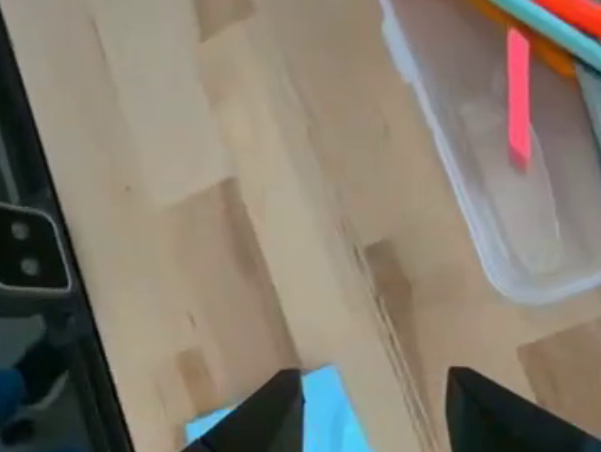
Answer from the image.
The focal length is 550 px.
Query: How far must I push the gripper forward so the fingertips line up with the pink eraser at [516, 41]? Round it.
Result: Looks like 15 cm.
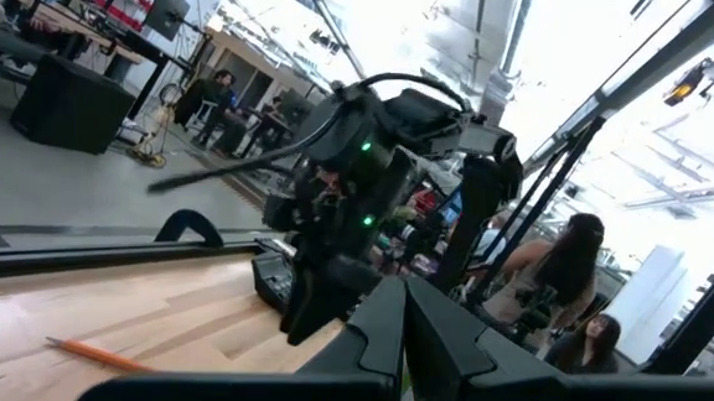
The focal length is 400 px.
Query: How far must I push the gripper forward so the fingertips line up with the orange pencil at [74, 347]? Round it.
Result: Looks like 19 cm.
